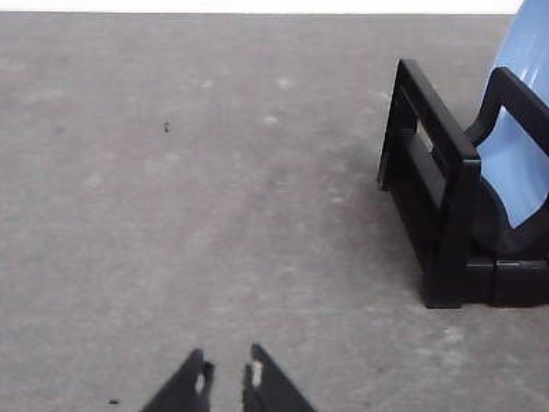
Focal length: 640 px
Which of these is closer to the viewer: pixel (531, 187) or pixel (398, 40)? Pixel (531, 187).
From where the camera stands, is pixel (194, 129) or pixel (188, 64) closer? Pixel (194, 129).
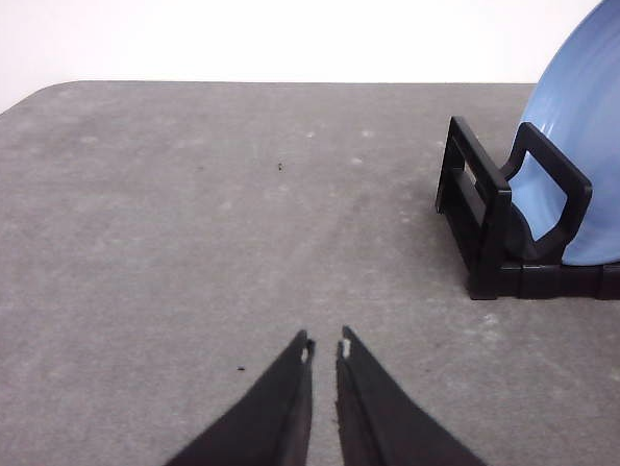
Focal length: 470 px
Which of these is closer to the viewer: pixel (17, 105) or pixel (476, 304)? Pixel (476, 304).
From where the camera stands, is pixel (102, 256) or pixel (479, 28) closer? Pixel (102, 256).
